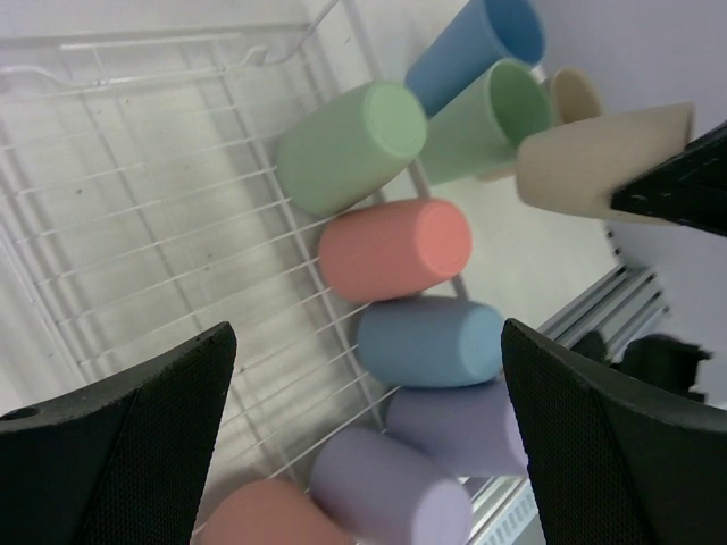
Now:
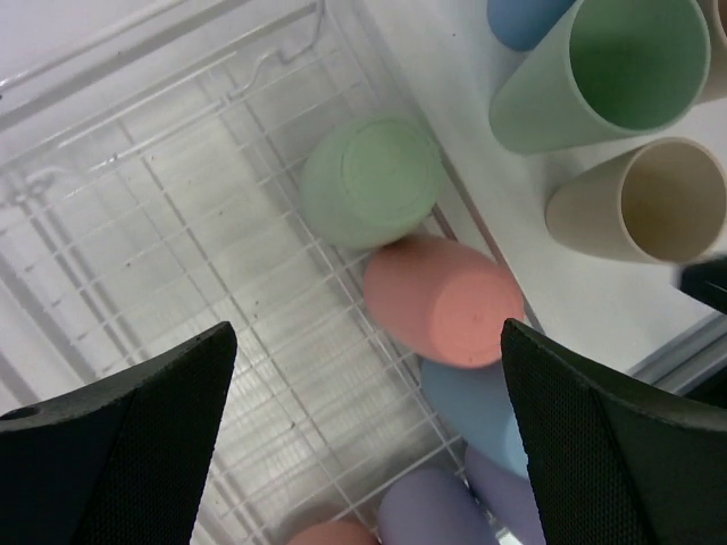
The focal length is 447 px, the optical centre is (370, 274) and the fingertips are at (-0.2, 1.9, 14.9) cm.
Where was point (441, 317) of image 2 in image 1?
[425, 228]
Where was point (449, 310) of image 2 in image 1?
[430, 225]
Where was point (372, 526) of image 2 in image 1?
[304, 487]
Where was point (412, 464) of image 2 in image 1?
[341, 426]
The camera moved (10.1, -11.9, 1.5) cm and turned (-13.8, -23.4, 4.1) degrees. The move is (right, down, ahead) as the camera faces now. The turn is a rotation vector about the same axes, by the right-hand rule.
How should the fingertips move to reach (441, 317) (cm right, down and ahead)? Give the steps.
Same point in image 1: (425, 228)
Lens distortion: small
Without the rotation = (425, 228) rotated by (13.8, 23.4, -4.1) degrees = (635, 84)
Shift in y = 84 - 317 = -233 px
Pixels from centre = 84 - 274 = -190 px
Depth = (focal length × move down - pixels from centre × move ahead) / shift = (447 × (-11.9) - (-190) × 1.5) / (-233) = (-5319.3 - (-285)) / (-233) = -5034.3 / (-233) = 21.6 cm
Right of the camera = (x - centre x) × depth / focal length = (441 - 370) × 21.6 / 447 = 3.4 cm
Down from the camera = (y - centre y) × depth / focal length = (317 - 274) × 21.6 / 447 = 2.1 cm
Offset = (right, down, depth) - fingertips = (3.4, 2.1, 21.6) - (-0.2, 1.9, 14.9) = (3.6, 0.2, 6.7) cm
Between the fingers? no
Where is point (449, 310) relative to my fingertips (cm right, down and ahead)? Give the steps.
Same point in image 1: (430, 225)
Lens distortion: small
Without the rotation = (430, 225) rotated by (13.8, 23.4, -4.1) degrees = (642, 79)
Shift in y = 79 - 310 = -231 px
Pixels from centre = 79 - 274 = -195 px
Depth = (focal length × move down - pixels from centre × move ahead) / shift = (447 × (-11.9) - (-195) × 1.5) / (-231) = (-5319.3 - (-292.5)) / (-231) = -5026.8 / (-231) = 21.8 cm
Right of the camera = (x - centre x) × depth / focal length = (449 - 370) × 21.8 / 447 = 3.9 cm
Down from the camera = (y - centre y) × depth / focal length = (310 - 274) × 21.8 / 447 = 1.8 cm
Offset = (right, down, depth) - fingertips = (3.9, 1.8, 21.8) - (-0.2, 1.9, 14.9) = (4.1, -0.1, 6.9) cm
Between the fingers? no
